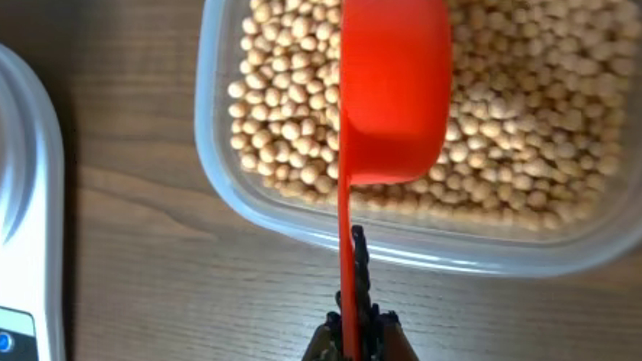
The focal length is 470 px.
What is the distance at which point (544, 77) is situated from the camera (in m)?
0.165

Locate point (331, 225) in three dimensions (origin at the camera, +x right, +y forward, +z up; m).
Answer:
(0.004, 0.166, -0.016)

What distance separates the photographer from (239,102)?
0.594ft

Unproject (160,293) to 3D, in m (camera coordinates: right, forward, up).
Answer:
(-0.093, 0.277, -0.066)

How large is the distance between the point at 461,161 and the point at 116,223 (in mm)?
210

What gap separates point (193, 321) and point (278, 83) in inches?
6.26

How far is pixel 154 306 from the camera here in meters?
0.278

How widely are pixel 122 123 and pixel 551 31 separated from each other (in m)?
0.232

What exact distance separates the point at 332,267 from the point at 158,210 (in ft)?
0.357

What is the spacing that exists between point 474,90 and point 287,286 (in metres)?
0.139

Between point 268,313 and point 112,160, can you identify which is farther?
point 112,160

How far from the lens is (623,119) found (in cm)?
14.7

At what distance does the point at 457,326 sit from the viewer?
218 millimetres

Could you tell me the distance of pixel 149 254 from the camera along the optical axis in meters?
0.279

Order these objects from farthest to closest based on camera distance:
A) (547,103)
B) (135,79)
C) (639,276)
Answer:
(135,79), (639,276), (547,103)

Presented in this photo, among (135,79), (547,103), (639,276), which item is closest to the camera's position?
(547,103)

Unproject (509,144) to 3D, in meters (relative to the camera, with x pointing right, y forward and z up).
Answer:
(0.070, 0.171, 0.013)

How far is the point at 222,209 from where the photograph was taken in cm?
26.0

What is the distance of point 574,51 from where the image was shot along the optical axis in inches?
6.32

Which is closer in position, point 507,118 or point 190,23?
point 507,118

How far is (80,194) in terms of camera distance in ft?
0.968

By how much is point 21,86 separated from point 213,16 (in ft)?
0.558
